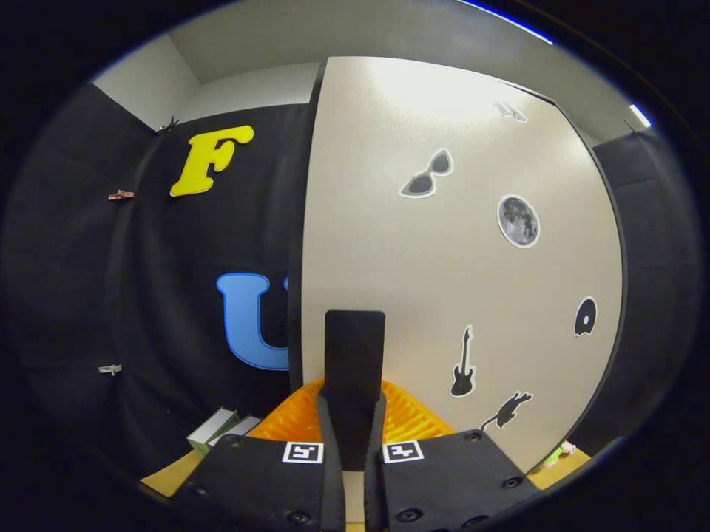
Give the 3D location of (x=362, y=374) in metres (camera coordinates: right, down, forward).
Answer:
(0.004, 0.071, 0.125)

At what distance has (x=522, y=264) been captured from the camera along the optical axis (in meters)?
0.155

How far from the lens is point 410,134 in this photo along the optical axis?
6.91 inches

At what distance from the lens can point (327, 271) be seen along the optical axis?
6.35 inches

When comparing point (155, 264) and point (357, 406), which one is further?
point (155, 264)

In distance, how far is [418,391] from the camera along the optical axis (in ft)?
0.482

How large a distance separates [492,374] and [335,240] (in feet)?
0.556

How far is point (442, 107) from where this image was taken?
0.578ft

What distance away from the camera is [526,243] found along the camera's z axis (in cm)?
15.6

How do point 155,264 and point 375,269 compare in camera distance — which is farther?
point 155,264

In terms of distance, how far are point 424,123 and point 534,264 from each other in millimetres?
171

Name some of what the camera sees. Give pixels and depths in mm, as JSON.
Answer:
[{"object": "beige cabinet door", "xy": [458, 273], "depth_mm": 157}, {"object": "upright black handle", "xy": [354, 347], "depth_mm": 129}]

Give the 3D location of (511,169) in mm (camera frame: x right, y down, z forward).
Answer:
(142, -100, 164)

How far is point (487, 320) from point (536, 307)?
0.053 meters

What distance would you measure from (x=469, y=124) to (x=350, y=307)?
22.4 centimetres

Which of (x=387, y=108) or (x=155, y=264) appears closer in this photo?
(x=387, y=108)

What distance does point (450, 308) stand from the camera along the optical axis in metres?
0.155

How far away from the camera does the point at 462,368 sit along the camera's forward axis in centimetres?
14.8
